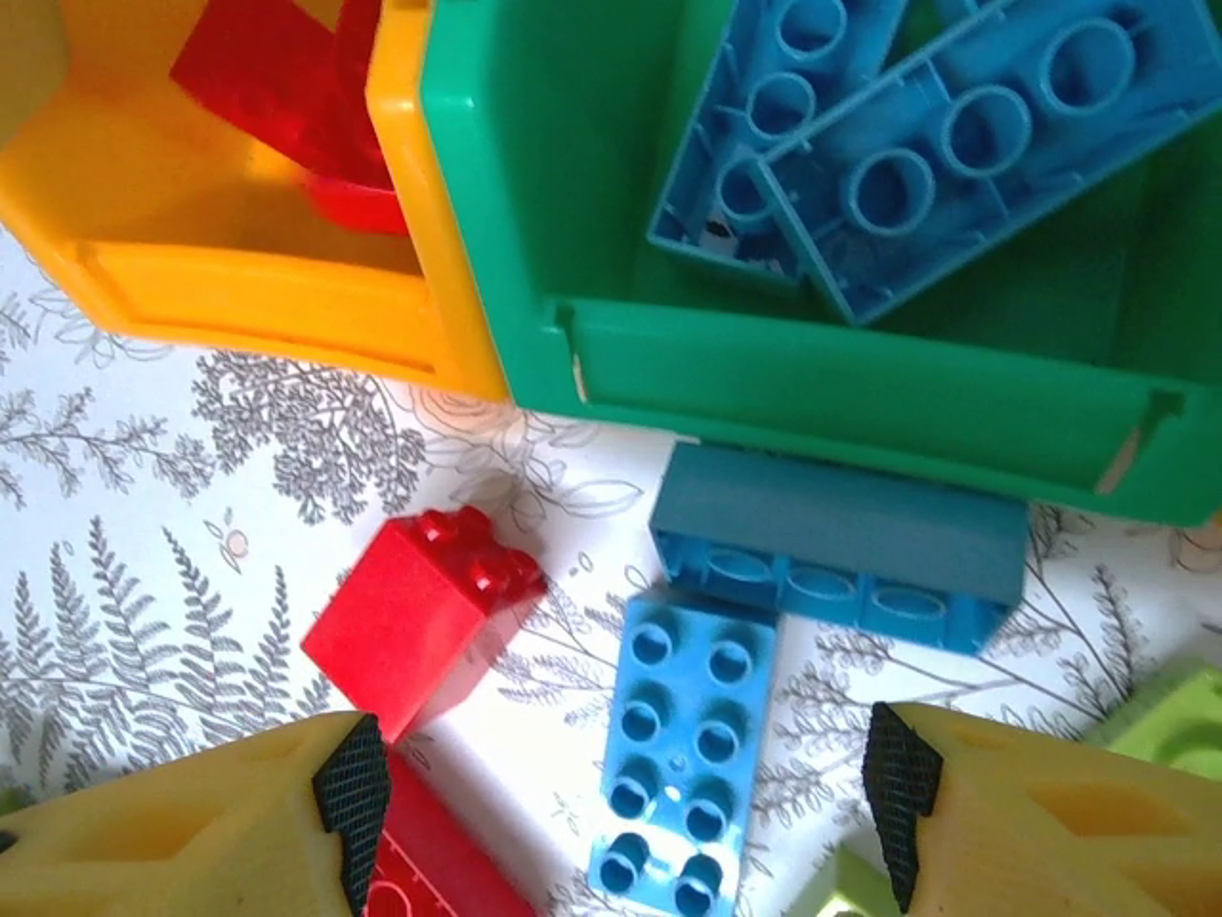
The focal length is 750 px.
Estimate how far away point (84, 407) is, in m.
0.232
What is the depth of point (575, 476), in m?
0.181
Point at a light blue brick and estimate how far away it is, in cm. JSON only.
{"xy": [684, 765], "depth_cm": 15.2}
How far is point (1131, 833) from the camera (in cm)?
6.8
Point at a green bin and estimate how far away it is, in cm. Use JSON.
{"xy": [573, 211], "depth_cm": 13.2}
